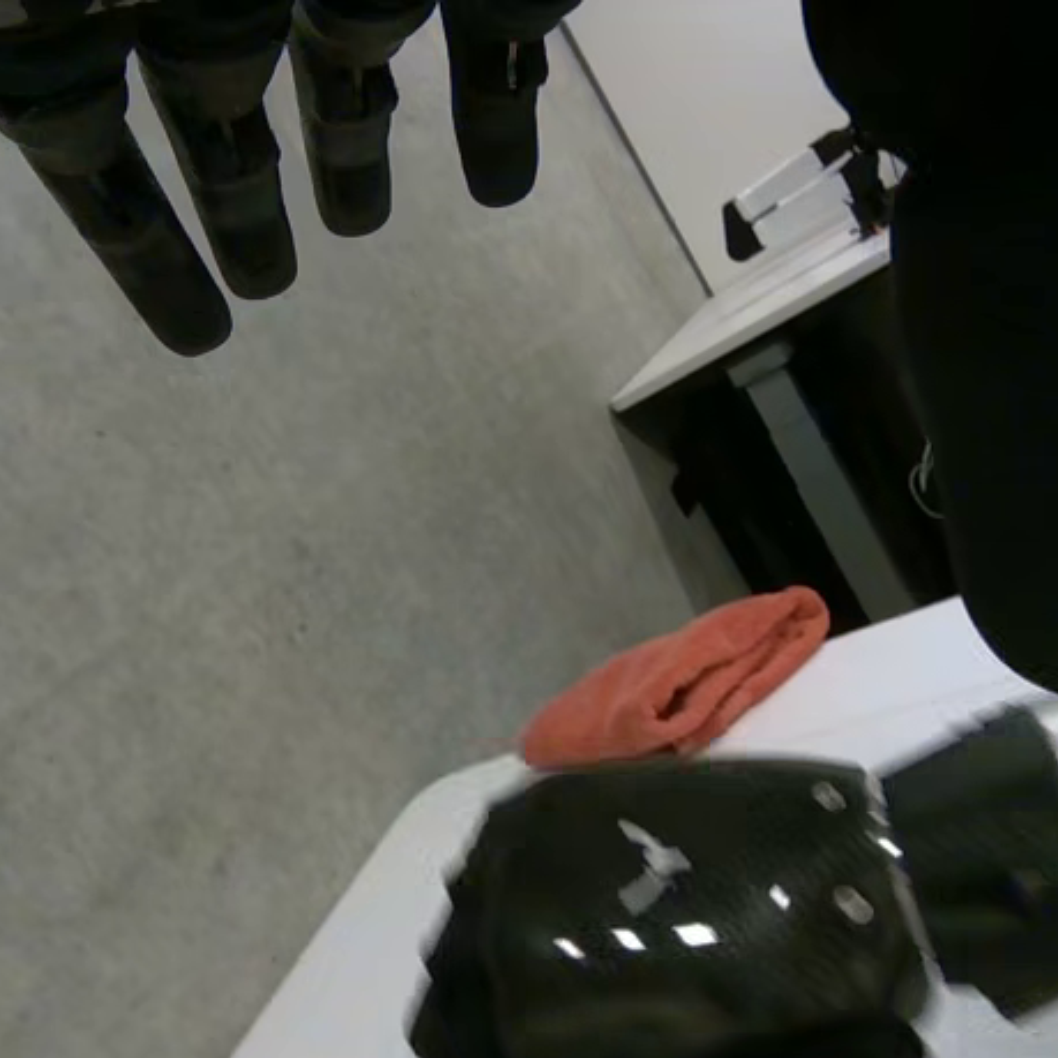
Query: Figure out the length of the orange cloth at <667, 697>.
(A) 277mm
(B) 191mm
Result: (A)
